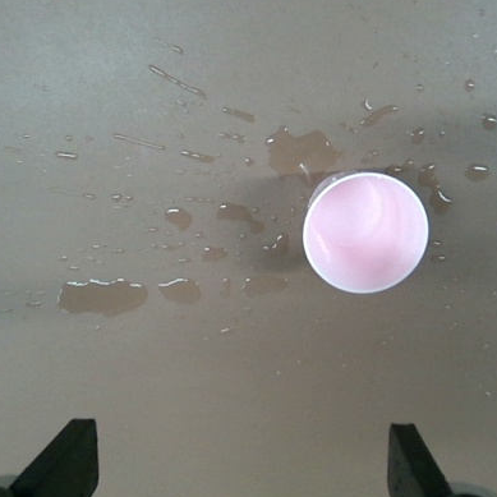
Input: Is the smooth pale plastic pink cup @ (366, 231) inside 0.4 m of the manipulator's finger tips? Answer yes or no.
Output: Yes
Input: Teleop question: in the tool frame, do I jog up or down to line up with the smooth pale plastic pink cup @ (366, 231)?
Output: Up
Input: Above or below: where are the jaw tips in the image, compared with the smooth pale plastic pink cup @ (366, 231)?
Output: Below
